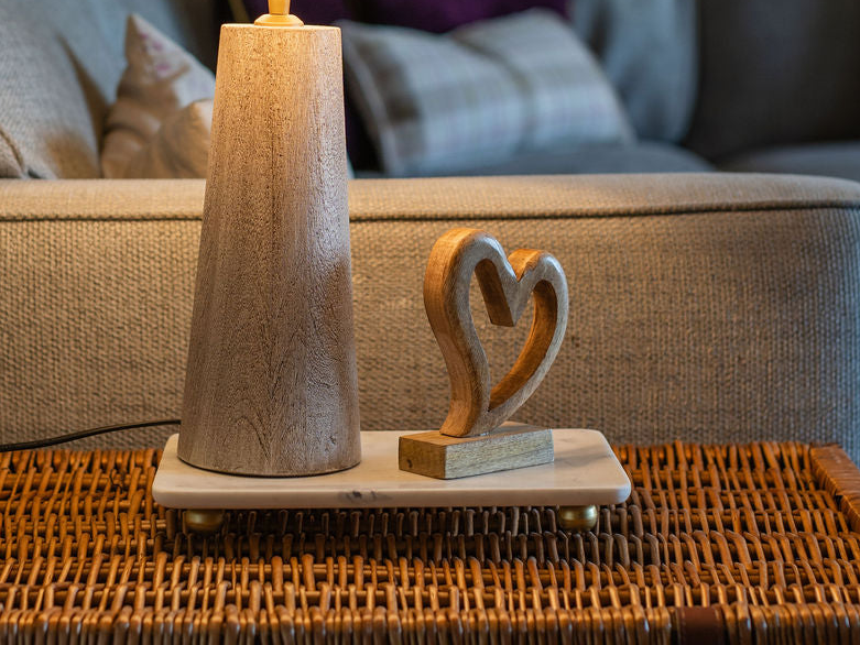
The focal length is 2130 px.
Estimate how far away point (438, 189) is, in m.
1.846
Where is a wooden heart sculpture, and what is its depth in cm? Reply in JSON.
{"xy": [503, 313], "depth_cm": 161.5}
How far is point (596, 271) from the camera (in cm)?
180.6
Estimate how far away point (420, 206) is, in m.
1.813
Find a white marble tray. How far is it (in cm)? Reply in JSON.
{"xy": [396, 488], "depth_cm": 158.1}
